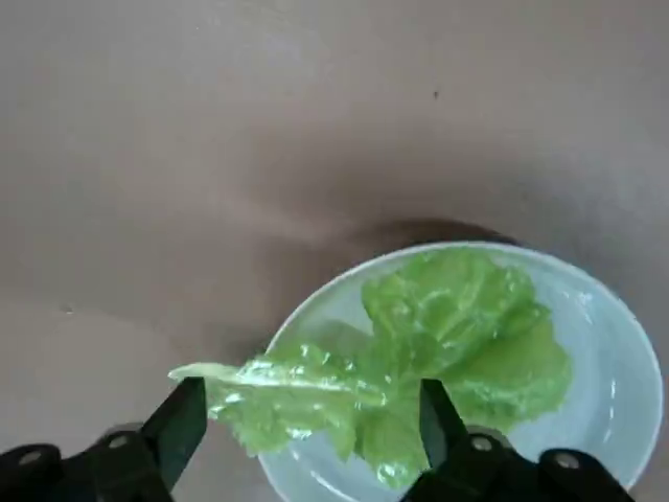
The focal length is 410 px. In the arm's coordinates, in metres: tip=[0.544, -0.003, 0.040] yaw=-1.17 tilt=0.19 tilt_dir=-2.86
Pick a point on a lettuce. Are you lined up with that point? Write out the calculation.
Lettuce: at (418, 335)
Where the gripper would land: (317, 368)
Gap right in the image ≈ 0.042 m
Gap up in the image ≈ 0.014 m
Image right, in the arm's axes = (cos(yaw), sin(yaw)) = (cos(-1.17), sin(-1.17)) = (0.390, -0.921)
Image up, in the arm's axes = (-sin(yaw), cos(yaw)) = (0.921, 0.390)
Move = gap right × image right + gap up × image up = 0.042 × (0.390, -0.921) + 0.014 × (0.921, 0.390) = (0.029, -0.033) m
Goal = tip + move = (0.544, -0.003) + (0.029, -0.033) = (0.573, -0.036) m
Length of the move = √(0.029² + (-0.033)²) = 0.044 m
Lined up (within 0.02 m)? 0.044 ≥ 0.02, so no
